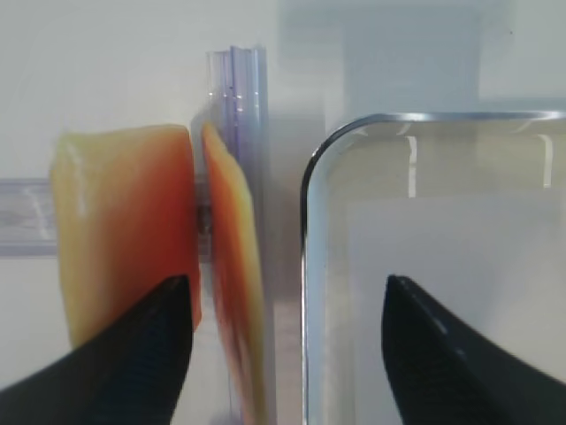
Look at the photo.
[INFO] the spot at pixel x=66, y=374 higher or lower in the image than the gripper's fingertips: Lower.
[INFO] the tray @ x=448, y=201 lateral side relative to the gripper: Right.
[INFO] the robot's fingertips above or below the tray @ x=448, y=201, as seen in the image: Below.
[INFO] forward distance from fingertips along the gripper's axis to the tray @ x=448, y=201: 0.06 m.
